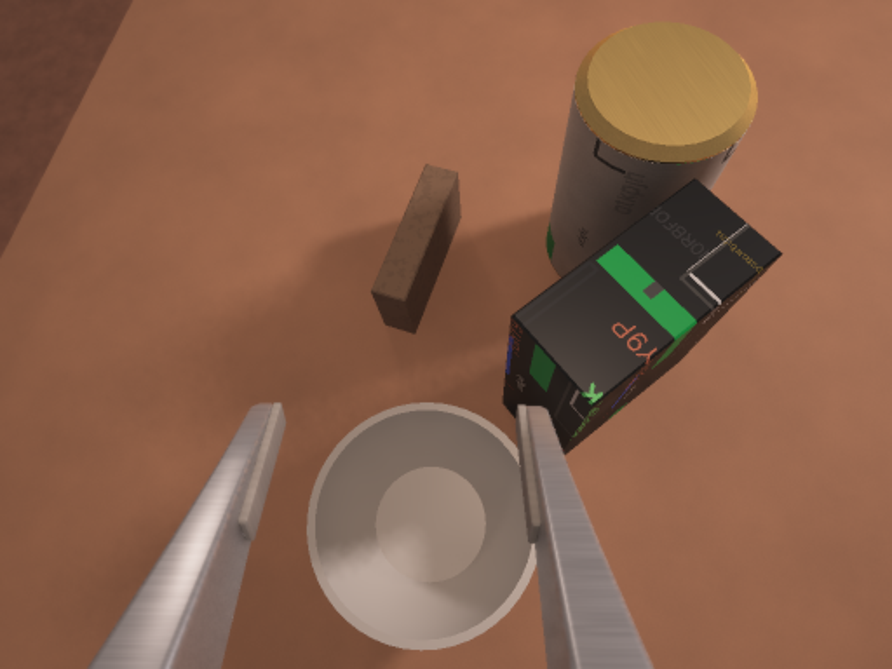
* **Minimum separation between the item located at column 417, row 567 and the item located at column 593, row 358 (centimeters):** 1.4
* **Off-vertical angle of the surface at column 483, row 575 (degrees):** 33
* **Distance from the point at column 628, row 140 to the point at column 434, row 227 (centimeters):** 10.9
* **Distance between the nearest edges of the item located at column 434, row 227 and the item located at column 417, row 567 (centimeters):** 4.8
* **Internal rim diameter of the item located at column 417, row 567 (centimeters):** 9.1
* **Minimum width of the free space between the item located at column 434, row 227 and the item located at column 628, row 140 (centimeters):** 5.0
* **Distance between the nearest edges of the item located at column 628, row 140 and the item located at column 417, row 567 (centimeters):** 9.3
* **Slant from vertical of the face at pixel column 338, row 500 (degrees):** 30
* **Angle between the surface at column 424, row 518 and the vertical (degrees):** 90
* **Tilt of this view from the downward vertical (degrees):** 22
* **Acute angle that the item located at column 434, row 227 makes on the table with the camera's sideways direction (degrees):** 71
